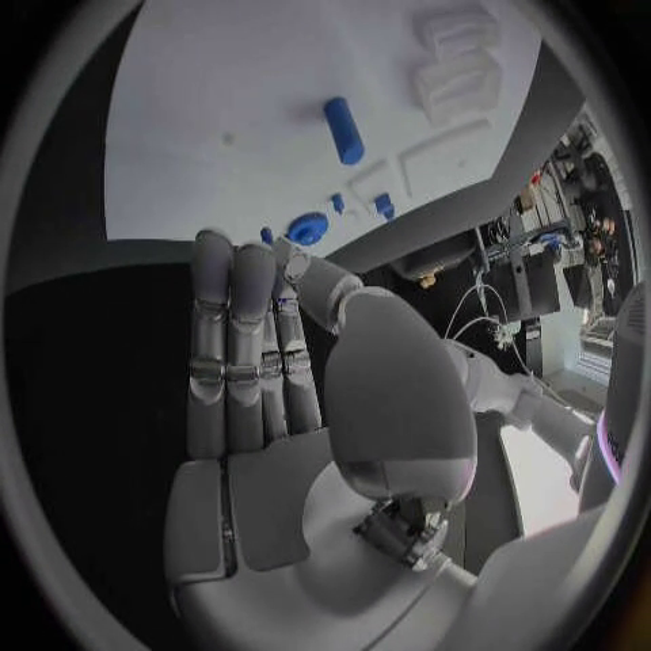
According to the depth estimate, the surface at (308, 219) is 9.0 inches from the camera.
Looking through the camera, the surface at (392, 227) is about 14.4 inches away.
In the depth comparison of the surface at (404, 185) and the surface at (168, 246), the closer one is the surface at (168, 246).
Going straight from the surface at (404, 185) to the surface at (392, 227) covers 6.6 inches.
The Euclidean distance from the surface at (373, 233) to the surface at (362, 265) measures 10.1 inches.
